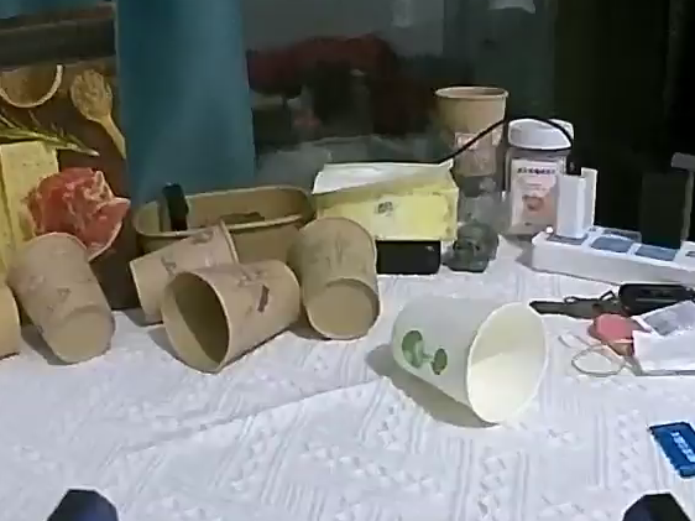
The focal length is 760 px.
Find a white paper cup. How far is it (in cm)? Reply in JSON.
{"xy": [480, 354], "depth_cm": 46.4}
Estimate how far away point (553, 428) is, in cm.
44.8
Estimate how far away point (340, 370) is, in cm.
53.2
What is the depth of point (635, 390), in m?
0.483
